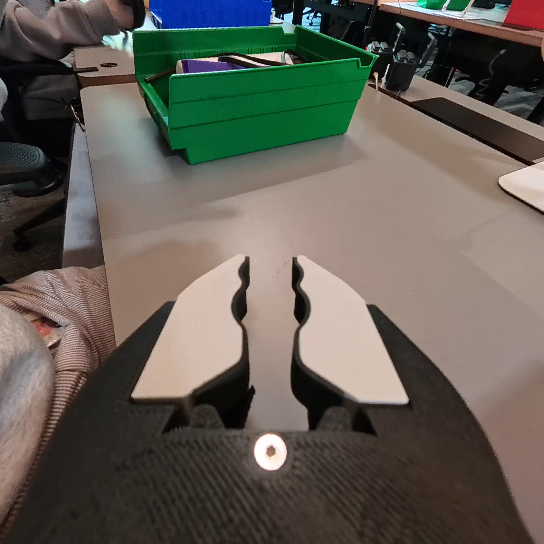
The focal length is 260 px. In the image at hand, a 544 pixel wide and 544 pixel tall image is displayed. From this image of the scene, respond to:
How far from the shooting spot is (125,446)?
2.13 inches

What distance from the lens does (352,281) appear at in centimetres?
23.8

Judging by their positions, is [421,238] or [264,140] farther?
[264,140]

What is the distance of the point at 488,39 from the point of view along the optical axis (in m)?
1.365

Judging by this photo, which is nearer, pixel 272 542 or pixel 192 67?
pixel 272 542

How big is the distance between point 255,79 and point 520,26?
6.340 ft

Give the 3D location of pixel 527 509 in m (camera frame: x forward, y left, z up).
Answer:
(0.143, -0.142, -0.131)

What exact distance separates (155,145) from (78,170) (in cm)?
37.6

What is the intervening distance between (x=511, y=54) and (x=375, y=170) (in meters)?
1.690

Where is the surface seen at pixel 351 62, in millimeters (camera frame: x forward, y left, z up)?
(336, -103, 270)

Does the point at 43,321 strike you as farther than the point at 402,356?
Yes

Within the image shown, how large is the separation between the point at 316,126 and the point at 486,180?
24.9cm

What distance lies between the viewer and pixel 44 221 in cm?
120.3

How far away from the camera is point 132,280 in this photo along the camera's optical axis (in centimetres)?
22.7

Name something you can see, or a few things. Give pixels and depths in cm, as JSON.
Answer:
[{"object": "blue bin", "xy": [210, 8], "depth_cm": 63.5}, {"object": "grey table", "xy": [398, 231], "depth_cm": 28.5}]

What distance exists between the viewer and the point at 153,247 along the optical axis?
0.827 feet

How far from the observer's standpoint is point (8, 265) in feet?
3.698

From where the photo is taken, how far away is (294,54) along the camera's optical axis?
0.441m
